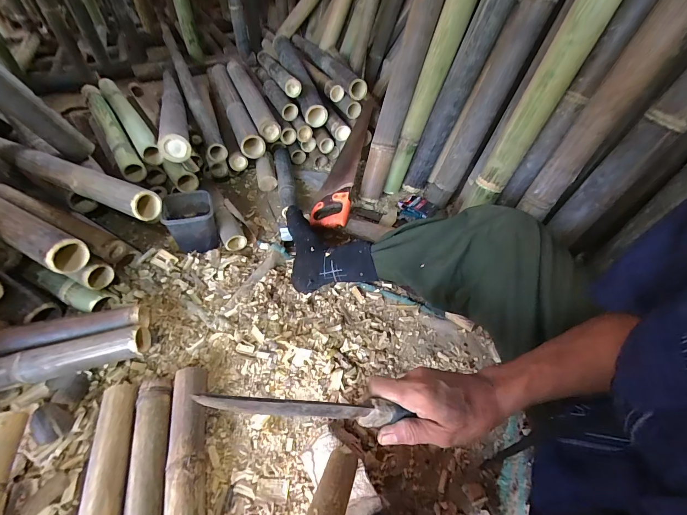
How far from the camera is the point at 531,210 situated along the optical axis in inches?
26.91

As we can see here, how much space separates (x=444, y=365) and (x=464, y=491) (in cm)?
20.4

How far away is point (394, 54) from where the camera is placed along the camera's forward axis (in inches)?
54.35

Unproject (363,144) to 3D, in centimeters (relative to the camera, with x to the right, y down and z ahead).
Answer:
(6.3, -35.6, 98.1)

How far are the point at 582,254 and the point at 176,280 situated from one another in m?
0.976

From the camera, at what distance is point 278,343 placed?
2.048 ft

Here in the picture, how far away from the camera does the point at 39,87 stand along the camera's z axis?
1314mm

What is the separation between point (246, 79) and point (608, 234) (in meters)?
1.205

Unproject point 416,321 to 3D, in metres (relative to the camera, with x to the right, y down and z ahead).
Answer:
(0.163, 0.142, 0.690)

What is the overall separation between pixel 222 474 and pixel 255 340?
22.5 centimetres

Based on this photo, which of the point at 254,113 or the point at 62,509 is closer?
the point at 62,509

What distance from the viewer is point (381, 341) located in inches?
25.58

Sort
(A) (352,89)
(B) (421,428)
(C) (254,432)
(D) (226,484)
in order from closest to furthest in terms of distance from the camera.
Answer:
(B) (421,428) < (D) (226,484) < (C) (254,432) < (A) (352,89)

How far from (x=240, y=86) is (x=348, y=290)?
892 mm

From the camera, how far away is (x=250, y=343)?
0.628 metres

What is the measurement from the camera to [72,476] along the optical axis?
46.8cm

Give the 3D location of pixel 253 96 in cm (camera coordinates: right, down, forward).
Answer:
(-29.8, -52.9, 102.3)

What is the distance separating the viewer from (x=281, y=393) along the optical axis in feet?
1.882

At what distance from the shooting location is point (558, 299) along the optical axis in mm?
447

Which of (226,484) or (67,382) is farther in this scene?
(67,382)

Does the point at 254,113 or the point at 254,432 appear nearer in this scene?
the point at 254,432

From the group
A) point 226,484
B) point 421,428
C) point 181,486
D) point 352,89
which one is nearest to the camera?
point 421,428

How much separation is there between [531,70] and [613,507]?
28.91 inches
